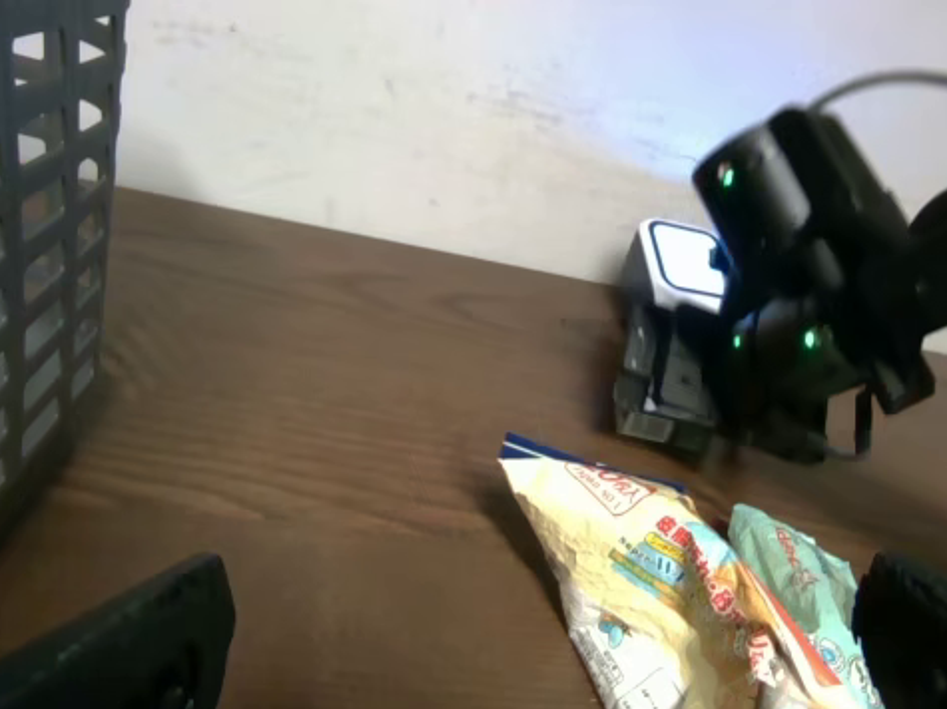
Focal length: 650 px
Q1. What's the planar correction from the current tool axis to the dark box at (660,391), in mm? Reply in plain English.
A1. To center the dark box at (660,391) on the tool axis, the gripper moves 68 millimetres to the right and 104 millimetres down.

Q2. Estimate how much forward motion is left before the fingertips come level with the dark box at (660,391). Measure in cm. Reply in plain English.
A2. Ignoring sideways offset, the dark box at (660,391) is ahead of the fingertips along the gripper's axis by 24.8 centimetres.

